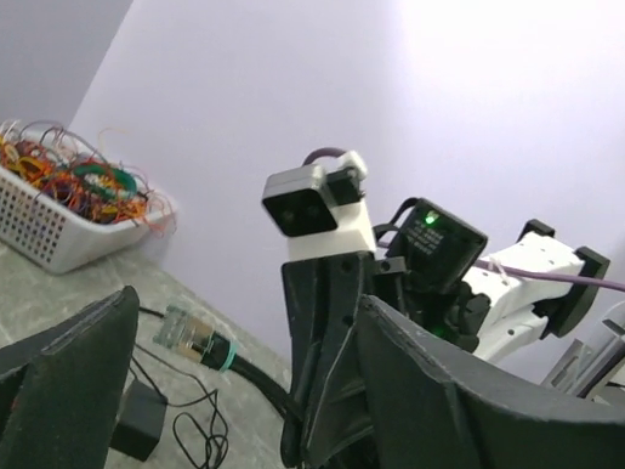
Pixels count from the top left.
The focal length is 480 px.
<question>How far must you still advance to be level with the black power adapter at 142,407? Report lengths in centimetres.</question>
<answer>9.4 cm forward.</answer>
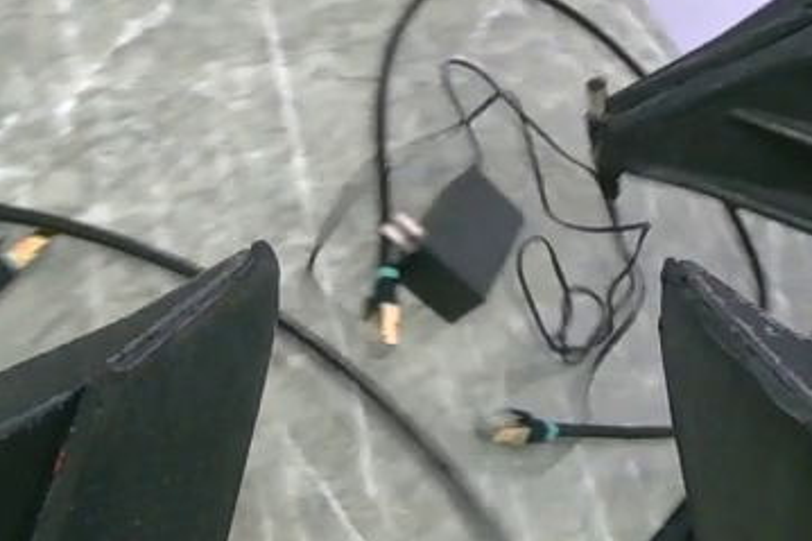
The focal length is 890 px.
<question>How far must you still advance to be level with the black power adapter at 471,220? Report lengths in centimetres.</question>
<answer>18.8 cm forward.</answer>
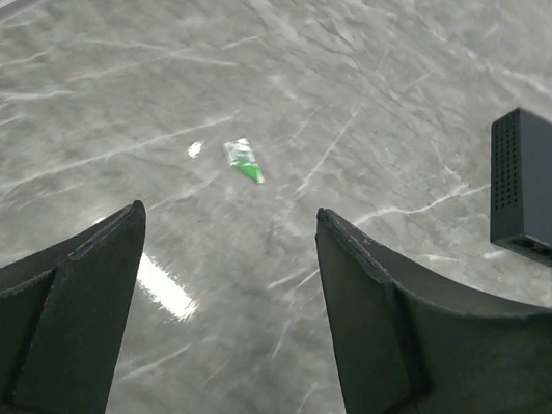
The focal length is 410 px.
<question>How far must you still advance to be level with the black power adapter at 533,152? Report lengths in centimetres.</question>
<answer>10.5 cm forward.</answer>
